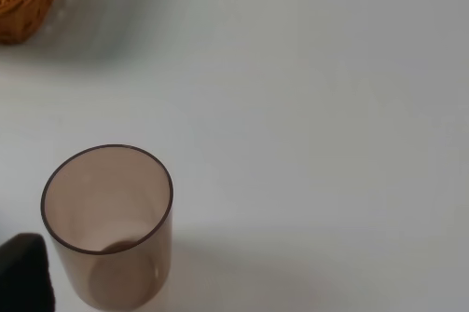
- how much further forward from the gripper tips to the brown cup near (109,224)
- 22.6 centimetres
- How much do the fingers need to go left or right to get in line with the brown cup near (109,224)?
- 9.8 centimetres to the left
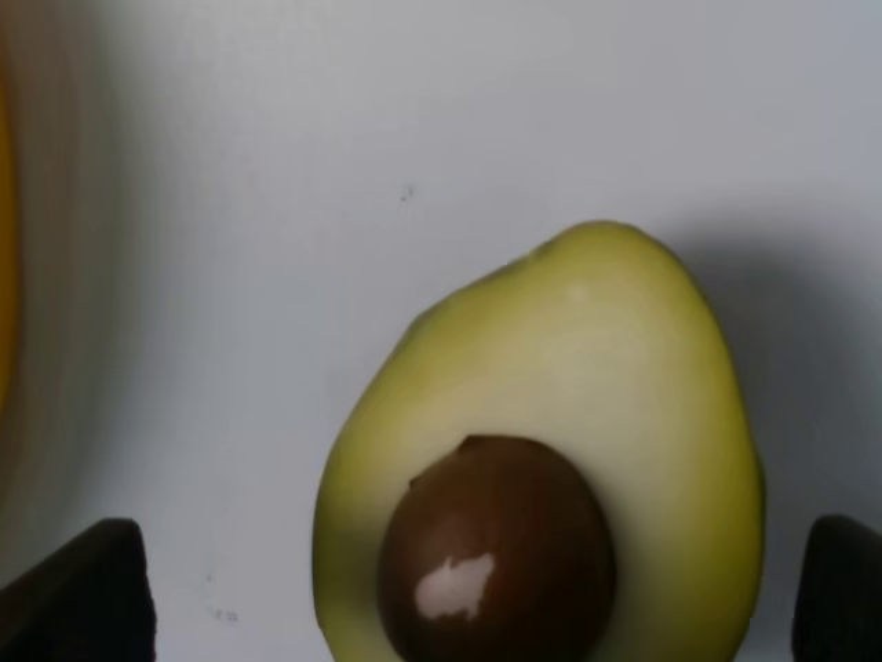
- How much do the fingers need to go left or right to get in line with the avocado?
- 1.0 centimetres to the right
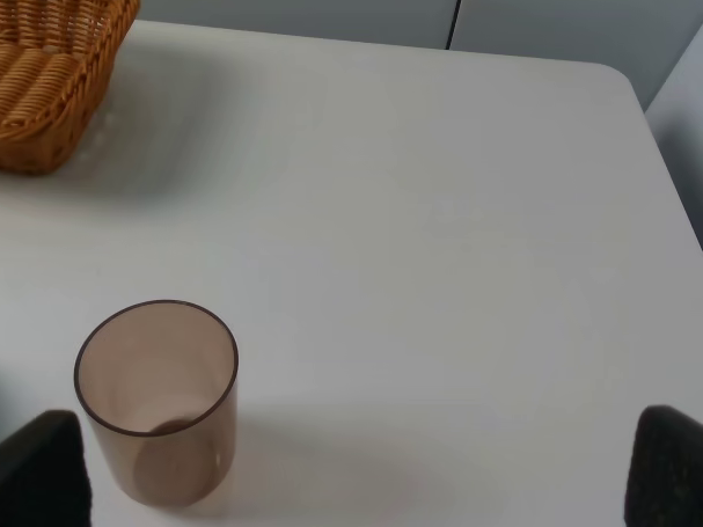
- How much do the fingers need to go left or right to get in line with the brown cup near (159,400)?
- 9.8 centimetres to the left
